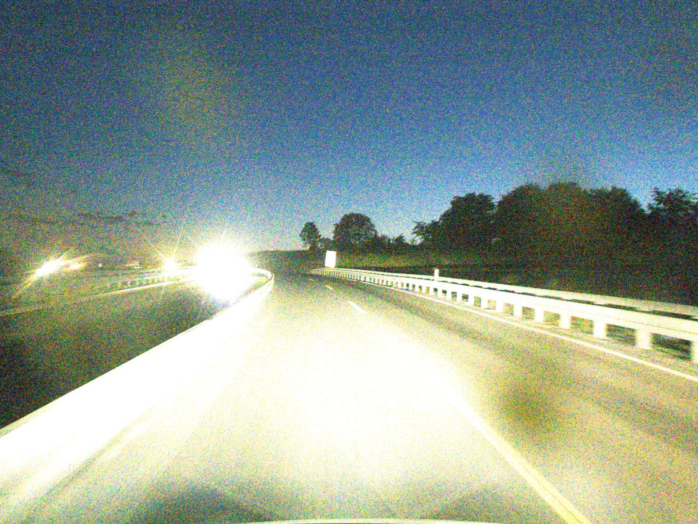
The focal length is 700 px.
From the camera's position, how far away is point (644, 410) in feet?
25.3

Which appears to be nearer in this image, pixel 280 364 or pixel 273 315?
pixel 280 364

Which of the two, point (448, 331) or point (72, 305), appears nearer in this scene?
point (448, 331)

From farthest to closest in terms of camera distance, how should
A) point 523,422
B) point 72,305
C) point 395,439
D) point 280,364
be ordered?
point 72,305, point 280,364, point 523,422, point 395,439

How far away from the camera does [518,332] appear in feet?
53.5

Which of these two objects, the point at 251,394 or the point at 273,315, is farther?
the point at 273,315

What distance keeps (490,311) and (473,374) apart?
44.0ft

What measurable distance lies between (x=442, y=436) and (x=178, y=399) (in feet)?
10.1

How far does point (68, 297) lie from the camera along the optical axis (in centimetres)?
2558

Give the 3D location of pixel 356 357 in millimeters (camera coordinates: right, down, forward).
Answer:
(123, 1463, 11358)

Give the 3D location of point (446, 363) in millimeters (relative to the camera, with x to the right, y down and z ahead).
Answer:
(1523, 1504, 11038)

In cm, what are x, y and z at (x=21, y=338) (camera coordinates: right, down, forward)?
(-629, 141, 1349)

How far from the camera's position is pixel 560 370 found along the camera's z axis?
10.4 metres

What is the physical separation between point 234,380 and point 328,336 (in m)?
5.63

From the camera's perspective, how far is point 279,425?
6620mm

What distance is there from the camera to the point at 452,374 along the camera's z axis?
32.3ft

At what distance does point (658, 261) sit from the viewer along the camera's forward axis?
5287 centimetres

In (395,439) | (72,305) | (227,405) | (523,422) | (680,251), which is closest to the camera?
(395,439)

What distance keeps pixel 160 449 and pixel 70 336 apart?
30.2 ft

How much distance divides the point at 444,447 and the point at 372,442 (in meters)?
0.61

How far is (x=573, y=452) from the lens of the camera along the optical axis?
5862 millimetres

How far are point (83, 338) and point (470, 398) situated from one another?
8.60 metres

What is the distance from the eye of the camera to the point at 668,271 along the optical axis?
179ft
